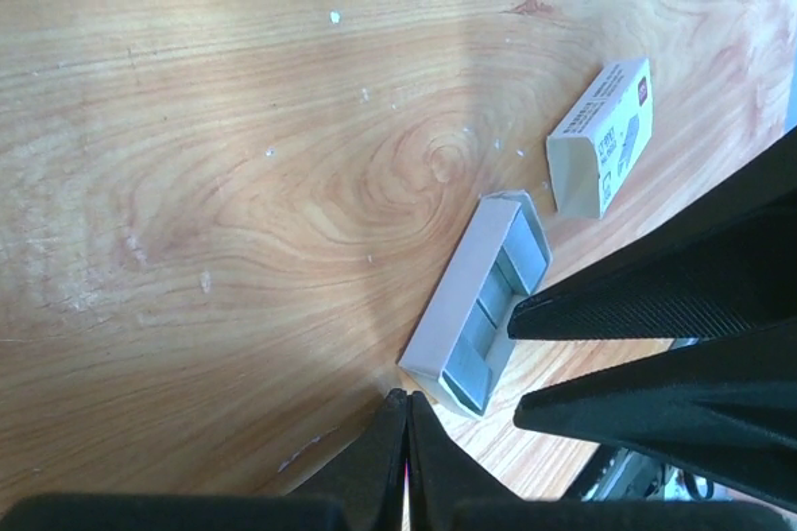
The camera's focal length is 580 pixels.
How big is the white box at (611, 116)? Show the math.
Physical span ≈ 6.1 cm
Endpoints: (556, 207), (647, 60)
Span in the image = √((647 - 556)² + (207 - 60)²) = 173 px
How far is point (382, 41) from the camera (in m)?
0.124
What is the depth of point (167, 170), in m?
0.093
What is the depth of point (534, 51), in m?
0.174
